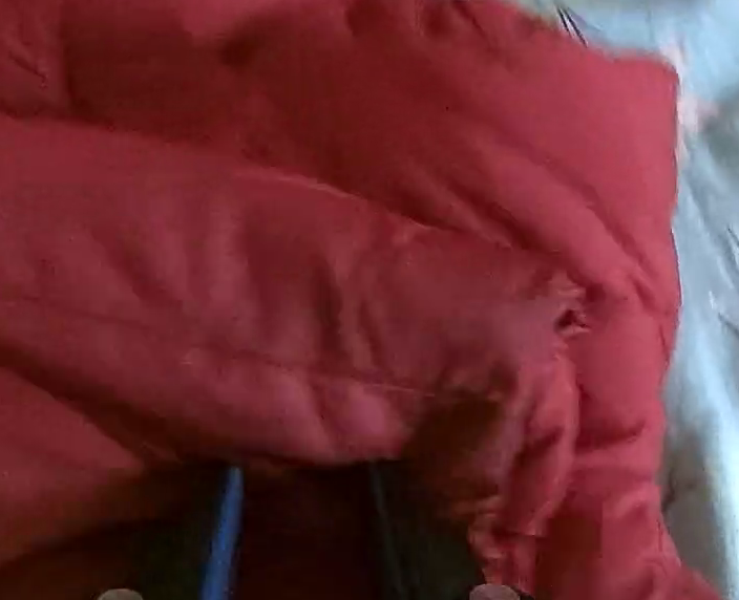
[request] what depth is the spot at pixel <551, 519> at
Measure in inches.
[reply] I'd say 4.6 inches.
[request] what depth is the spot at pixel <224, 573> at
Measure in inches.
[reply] I'd say 3.5 inches.
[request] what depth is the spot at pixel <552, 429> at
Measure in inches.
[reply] I'd say 4.5 inches.
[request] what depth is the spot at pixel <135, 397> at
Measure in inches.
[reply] I'd say 4.2 inches.
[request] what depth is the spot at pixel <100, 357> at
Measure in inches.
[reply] I'd say 4.2 inches.
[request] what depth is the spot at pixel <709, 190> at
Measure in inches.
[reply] I'd say 8.5 inches.
